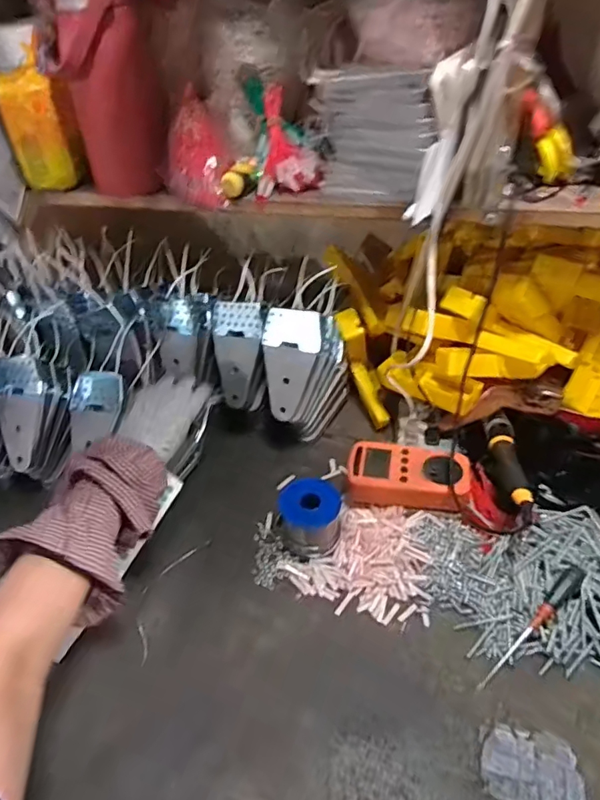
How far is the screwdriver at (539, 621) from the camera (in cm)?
49.2
